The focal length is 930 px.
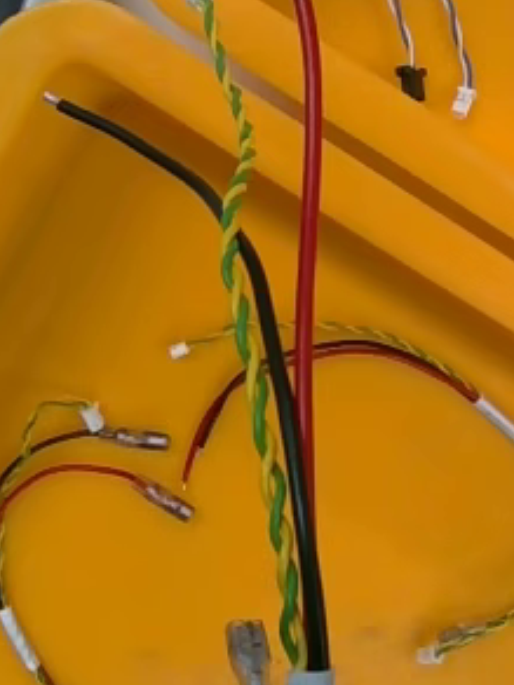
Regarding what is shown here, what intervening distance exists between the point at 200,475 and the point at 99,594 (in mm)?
54

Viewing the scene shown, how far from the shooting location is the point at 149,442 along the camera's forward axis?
301 millimetres

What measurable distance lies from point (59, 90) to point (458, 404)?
15.8cm

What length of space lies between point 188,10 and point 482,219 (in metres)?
0.086

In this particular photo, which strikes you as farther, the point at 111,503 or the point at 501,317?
the point at 111,503

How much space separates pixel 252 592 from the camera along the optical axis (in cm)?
31.5

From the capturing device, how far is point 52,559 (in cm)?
31.3

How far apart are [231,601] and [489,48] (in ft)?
0.647

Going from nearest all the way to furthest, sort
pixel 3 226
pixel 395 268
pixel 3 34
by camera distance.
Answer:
pixel 3 34 < pixel 3 226 < pixel 395 268

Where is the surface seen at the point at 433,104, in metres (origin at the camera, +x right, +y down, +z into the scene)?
(0.054, -0.073, 0.277)

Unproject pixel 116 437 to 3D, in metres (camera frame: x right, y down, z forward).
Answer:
(-0.044, 0.030, 0.301)

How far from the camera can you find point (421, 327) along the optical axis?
0.294 meters

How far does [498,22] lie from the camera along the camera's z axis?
0.891 feet

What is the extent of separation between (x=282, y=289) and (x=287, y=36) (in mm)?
96

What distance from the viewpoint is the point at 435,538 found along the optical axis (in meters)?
0.310

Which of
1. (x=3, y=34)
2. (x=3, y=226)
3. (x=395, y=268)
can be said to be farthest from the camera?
(x=395, y=268)

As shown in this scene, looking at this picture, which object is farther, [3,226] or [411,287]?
[411,287]

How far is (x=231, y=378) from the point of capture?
298mm

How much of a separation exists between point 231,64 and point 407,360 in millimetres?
117

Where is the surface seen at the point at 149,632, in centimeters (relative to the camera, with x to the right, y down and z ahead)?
(-3.6, 9.7, 31.9)

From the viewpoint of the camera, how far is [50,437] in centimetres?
30.3

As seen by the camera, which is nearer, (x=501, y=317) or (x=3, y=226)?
(x=501, y=317)

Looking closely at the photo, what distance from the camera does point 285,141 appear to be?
0.218 m
